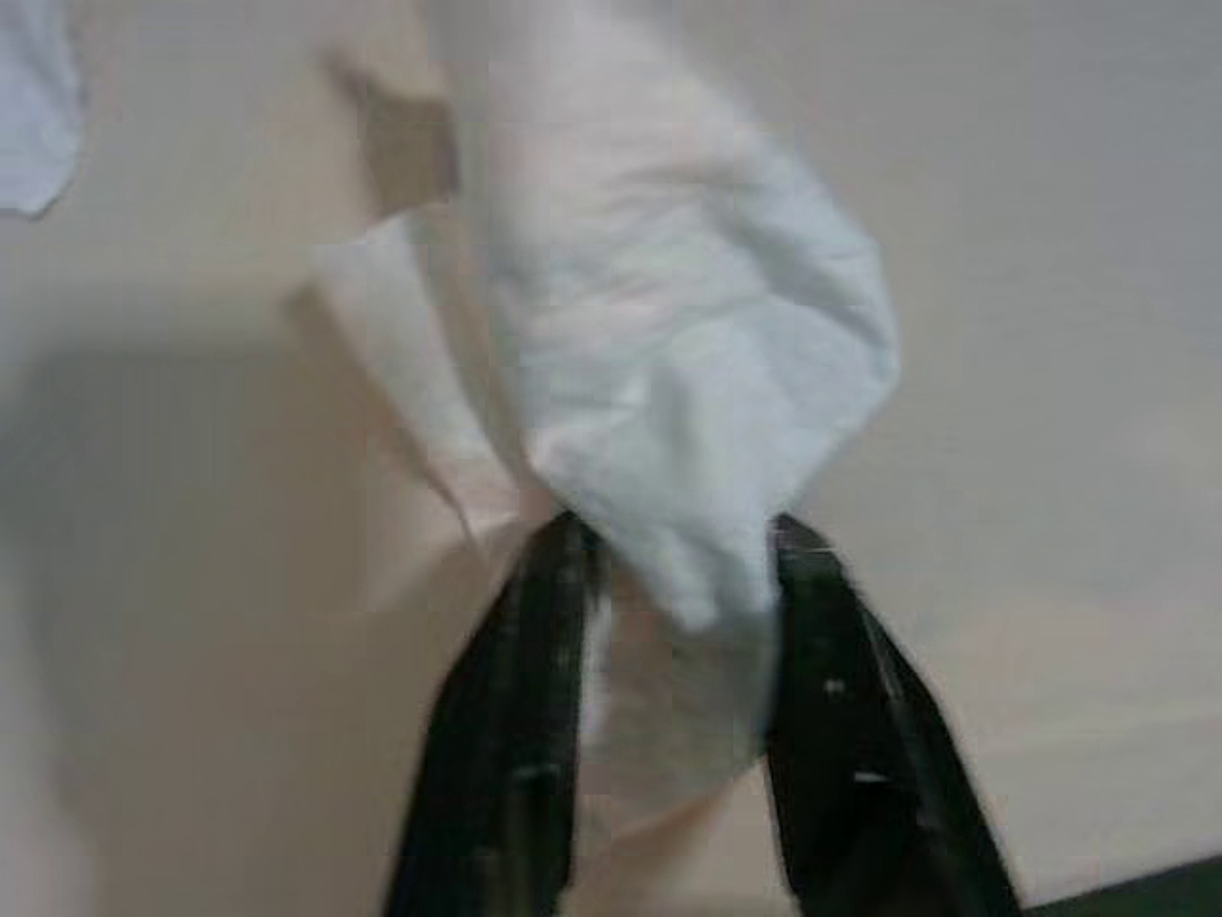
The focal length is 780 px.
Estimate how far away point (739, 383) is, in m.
0.090
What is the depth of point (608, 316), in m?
0.088
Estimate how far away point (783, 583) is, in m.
0.081
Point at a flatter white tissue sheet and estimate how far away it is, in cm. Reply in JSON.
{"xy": [680, 300], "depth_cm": 9.0}
